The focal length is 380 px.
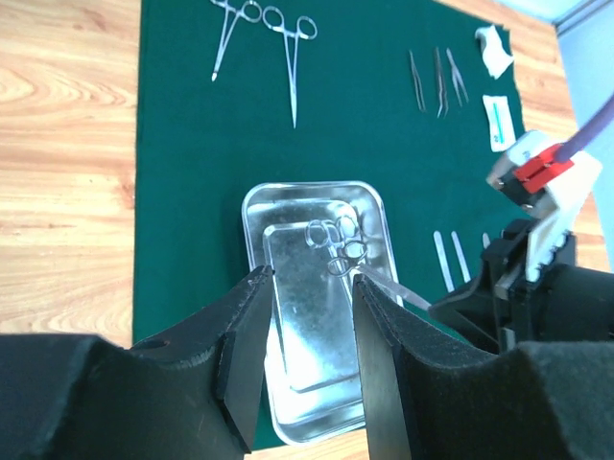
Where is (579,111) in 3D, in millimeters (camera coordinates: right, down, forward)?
(550, -251, 761)

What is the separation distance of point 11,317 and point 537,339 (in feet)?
1.248

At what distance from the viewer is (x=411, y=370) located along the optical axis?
0.199 ft

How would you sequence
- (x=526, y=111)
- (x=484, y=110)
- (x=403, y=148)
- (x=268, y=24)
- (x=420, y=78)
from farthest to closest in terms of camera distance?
1. (x=526, y=111)
2. (x=484, y=110)
3. (x=420, y=78)
4. (x=403, y=148)
5. (x=268, y=24)

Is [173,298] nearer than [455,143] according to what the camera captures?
Yes

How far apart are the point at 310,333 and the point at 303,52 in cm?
34.1

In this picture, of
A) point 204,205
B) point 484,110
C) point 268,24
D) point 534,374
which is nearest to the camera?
point 534,374

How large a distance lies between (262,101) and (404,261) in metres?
0.255

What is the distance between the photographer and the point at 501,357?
3.8cm

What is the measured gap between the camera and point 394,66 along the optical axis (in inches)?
20.83

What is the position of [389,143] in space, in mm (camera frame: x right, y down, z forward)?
(102, -120, 496)

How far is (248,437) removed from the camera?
0.340 ft

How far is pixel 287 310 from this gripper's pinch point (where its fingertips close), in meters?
0.247

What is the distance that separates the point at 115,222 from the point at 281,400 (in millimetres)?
229

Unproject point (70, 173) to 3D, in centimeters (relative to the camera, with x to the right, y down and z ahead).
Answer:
(-21.5, -5.3, 32.9)

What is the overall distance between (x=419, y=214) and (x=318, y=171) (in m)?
0.151

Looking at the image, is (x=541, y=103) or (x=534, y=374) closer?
(x=534, y=374)

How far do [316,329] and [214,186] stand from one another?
0.597 feet

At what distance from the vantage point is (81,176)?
33.2 centimetres

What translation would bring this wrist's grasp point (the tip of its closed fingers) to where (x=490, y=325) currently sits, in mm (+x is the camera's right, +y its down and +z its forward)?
(132, 49, 125)

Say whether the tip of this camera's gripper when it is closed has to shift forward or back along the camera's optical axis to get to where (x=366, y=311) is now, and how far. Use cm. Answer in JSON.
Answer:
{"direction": "back", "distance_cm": 4.3}

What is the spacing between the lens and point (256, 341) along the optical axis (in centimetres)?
11.1

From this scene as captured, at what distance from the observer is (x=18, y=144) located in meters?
0.317

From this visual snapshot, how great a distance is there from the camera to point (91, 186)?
334 millimetres

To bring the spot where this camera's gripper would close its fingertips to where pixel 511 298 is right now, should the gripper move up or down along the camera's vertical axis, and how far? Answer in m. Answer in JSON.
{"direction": "down", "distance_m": 0.020}

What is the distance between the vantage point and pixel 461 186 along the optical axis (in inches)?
21.14

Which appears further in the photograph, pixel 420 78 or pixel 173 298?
pixel 420 78
